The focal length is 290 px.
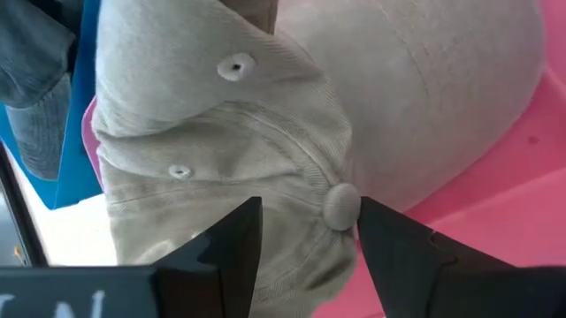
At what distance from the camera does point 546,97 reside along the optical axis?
0.413 ft

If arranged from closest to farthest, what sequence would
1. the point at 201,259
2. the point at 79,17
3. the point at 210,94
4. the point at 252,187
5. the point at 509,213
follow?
the point at 201,259 → the point at 210,94 → the point at 252,187 → the point at 509,213 → the point at 79,17

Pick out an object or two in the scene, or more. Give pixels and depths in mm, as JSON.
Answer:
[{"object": "top button", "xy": [340, 205], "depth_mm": 98}]

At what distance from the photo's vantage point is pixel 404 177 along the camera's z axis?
141 mm

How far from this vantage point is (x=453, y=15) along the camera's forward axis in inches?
4.49

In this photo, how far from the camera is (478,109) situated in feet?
0.419

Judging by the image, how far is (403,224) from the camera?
0.079m

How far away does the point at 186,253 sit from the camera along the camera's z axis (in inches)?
2.56

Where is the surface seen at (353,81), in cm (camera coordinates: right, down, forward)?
(2.9, -3.4, 12.2)

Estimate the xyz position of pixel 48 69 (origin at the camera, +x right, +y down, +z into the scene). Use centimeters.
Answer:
(-17.5, -6.9, 20.9)

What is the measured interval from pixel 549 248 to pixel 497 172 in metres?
0.040

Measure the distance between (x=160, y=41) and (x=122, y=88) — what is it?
2.1 cm

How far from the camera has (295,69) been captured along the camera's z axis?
0.283 ft

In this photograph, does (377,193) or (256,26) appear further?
(377,193)

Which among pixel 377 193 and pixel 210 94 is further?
pixel 377 193

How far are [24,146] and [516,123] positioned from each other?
1.266 feet

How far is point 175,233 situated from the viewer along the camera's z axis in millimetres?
123

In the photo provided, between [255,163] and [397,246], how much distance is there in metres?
0.055
